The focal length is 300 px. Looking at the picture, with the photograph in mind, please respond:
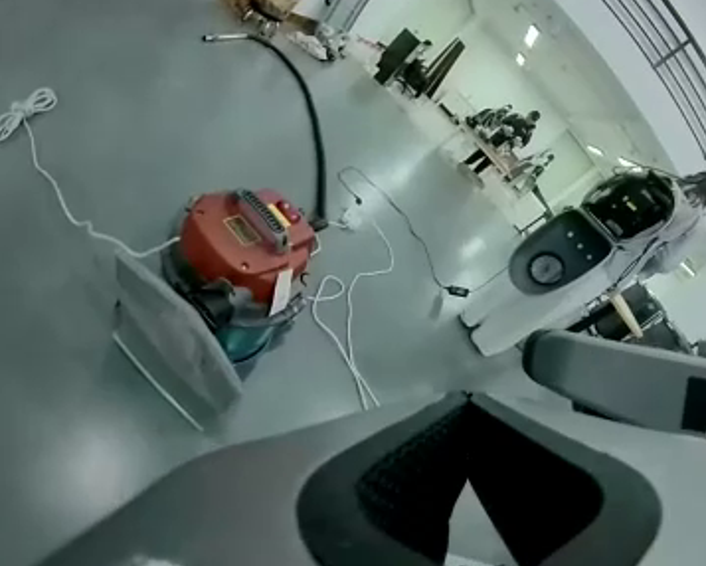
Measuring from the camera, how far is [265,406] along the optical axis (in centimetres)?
82.4

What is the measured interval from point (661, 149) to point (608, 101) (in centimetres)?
126.3

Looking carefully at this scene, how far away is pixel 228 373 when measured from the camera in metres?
0.434

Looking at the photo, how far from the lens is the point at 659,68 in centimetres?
180.6

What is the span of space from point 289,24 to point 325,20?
0.529m

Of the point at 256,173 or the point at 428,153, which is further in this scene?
the point at 428,153

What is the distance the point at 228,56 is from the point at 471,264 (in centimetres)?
220.7

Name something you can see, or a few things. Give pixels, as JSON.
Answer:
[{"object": "pale flat panel", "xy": [171, 337]}]

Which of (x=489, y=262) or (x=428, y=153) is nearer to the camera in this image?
(x=489, y=262)

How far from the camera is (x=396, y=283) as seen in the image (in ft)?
4.715

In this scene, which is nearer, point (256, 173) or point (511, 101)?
point (256, 173)

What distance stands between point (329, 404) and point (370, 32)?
196.60 inches

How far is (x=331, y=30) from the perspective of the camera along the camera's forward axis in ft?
9.426

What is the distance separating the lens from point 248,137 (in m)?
1.386

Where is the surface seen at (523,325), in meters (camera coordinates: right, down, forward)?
(0.837, 0.236, 1.328)

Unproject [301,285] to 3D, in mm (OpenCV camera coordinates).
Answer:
(-109, 7, 661)

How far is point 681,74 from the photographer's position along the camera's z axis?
165.2 centimetres

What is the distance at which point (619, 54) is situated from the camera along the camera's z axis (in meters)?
2.009
